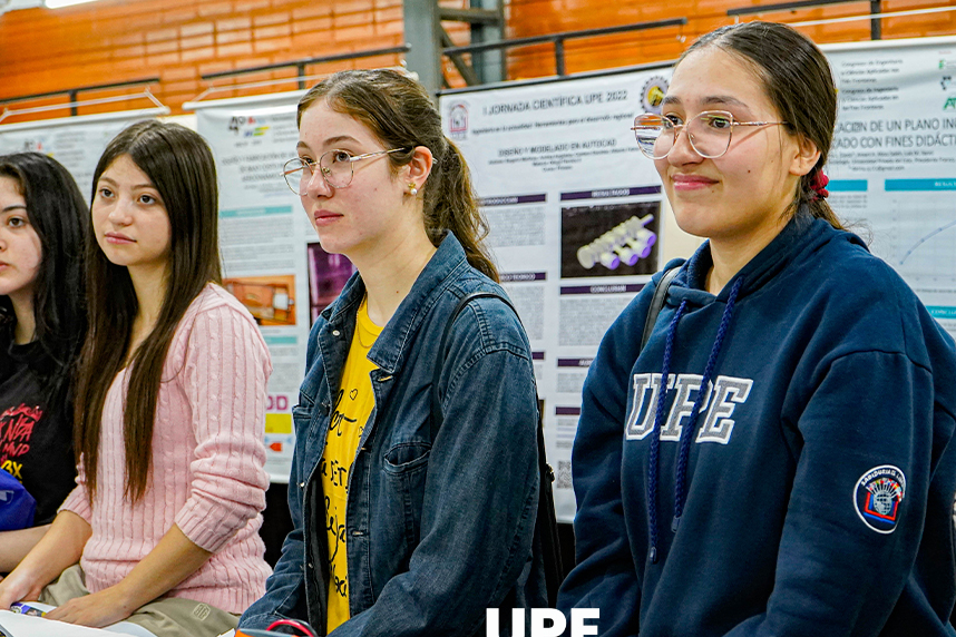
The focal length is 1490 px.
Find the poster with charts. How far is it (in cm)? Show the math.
Location: (565, 219)
Opposite edges: (557, 84), (569, 520)
Apparent size = √((569 - 557)² + (520 - 84)²) = 436 px
Actual size ≈ 99.2 cm
Distance from the camera = focal length · actual size / apparent size = 1490 · 99.2 / 436 = 339.0 cm
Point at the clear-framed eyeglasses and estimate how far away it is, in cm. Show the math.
Location: (696, 130)
Opposite edges: (635, 135), (786, 125)
Apparent size = √((786 - 635)² + (135 - 125)²) = 151 px
Actual size ≈ 15.5 cm
Distance from the camera = focal length · actual size / apparent size = 1490 · 15.5 / 151 = 152.9 cm
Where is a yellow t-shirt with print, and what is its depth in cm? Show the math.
Location: (343, 457)
Opposite edges: (328, 630), (362, 301)
Apparent size = √((362 - 328)² + (630 - 301)²) = 331 px
Actual size ≈ 39.4 cm
Distance from the camera = focal length · actual size / apparent size = 1490 · 39.4 / 331 = 177.4 cm
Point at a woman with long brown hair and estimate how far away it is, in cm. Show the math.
Location: (159, 413)
Opposite edges: (150, 630), (171, 125)
Apparent size = √((171 - 150)² + (630 - 125)²) = 505 px
Actual size ≈ 70.5 cm
Distance from the camera = focal length · actual size / apparent size = 1490 · 70.5 / 505 = 208.0 cm
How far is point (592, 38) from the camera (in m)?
4.55
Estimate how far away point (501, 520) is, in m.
1.64
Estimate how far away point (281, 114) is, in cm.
377.3
